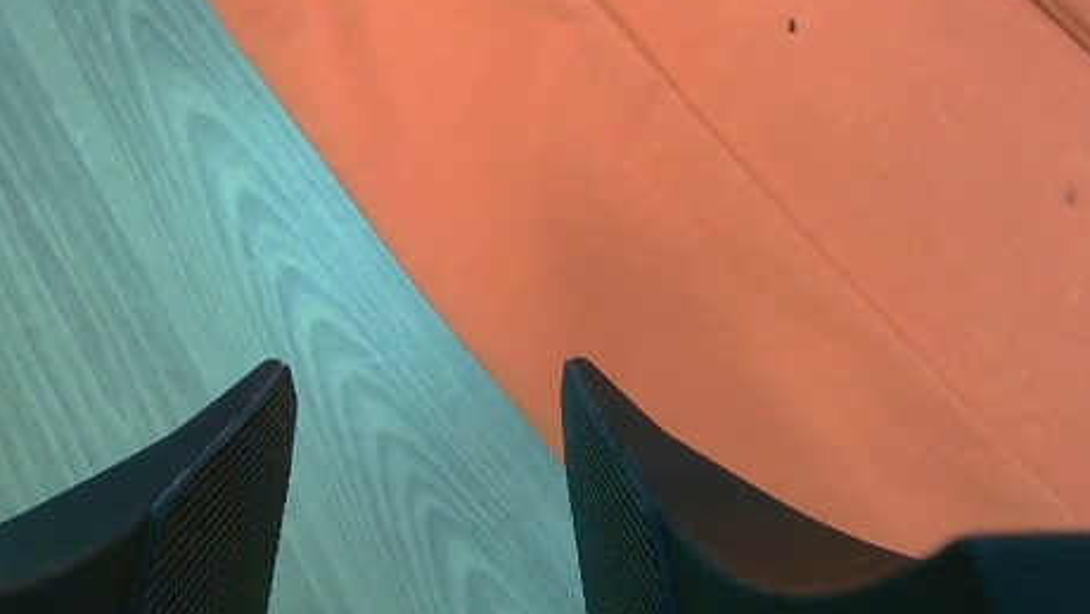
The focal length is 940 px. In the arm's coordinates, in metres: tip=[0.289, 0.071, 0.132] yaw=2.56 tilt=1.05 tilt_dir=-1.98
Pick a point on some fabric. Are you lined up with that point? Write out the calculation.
Fabric: at (740, 36)
Where the gripper would land if lowered vertically: (563, 393)
Gap right in the picture ≈ 0.053 m
Gap up in the picture ≈ 0.096 m
Picture right, in the arm's axes = (cos(yaw), sin(yaw)) = (cos(2.56), sin(2.56)) = (-0.836, 0.549)
Picture up, in the arm's axes = (-sin(yaw), cos(yaw)) = (-0.549, -0.836)
Move = gap right × picture right + gap up × picture up = 0.053 × (-0.836, 0.549) + 0.096 × (-0.549, -0.836) = (-0.097, -0.051) m
Goal = tip + move = (0.289, 0.071) + (-0.097, -0.051) = (0.192, 0.020) m
Length of the move = √((-0.097)² + (-0.051)²) = 0.110 m
Lined up (within 0.02 m)? 0.110 ≥ 0.02, so no
